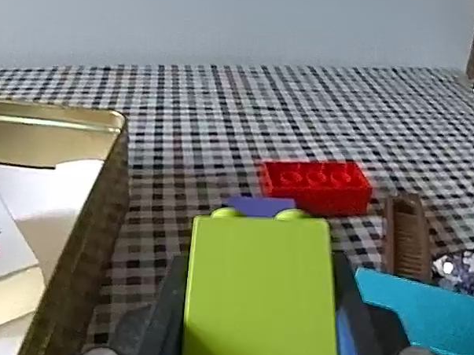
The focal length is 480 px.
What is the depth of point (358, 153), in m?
0.361
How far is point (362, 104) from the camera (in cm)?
46.0
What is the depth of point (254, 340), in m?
0.090
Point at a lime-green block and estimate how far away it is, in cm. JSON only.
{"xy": [261, 343], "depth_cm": 9.0}
